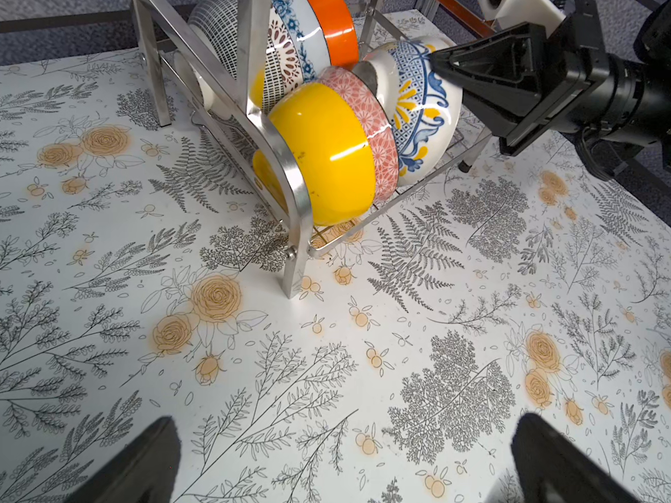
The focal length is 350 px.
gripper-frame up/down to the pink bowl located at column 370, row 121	4.3 cm up.
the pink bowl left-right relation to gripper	Right.
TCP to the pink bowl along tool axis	20.0 cm.
